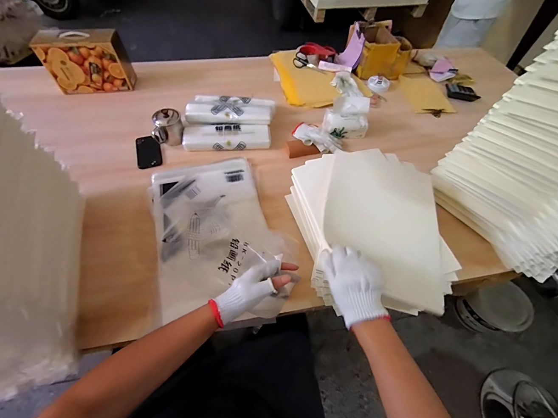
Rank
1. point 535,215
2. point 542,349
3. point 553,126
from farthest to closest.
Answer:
point 542,349 → point 535,215 → point 553,126

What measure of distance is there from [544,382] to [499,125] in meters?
1.448

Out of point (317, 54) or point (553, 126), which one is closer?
point (553, 126)

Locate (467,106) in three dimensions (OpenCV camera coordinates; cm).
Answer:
(77.4, -42.1, 104.5)

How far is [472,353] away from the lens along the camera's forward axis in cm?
122.7

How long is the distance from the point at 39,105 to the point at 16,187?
0.740 m

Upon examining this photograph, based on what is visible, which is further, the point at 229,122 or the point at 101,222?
the point at 229,122

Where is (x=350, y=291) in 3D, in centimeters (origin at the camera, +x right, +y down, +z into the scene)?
(11.0, 12.7, 39.3)

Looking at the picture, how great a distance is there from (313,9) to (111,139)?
6.411ft

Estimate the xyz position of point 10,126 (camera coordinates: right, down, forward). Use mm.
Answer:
(-498, -154, 472)

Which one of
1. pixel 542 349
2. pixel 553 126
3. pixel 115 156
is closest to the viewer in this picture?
pixel 553 126

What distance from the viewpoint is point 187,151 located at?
844mm

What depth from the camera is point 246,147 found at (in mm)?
865

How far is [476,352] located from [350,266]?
4.329 feet

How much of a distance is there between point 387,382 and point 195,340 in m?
0.280

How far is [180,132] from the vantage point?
84.7cm

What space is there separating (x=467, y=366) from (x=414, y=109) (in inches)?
48.19

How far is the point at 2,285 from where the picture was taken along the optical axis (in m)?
0.348

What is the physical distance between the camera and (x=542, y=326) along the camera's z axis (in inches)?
47.37

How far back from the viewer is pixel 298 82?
1076 millimetres

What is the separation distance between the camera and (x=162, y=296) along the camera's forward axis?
59.2cm

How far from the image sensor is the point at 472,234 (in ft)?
2.584

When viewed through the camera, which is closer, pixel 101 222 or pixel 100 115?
pixel 101 222
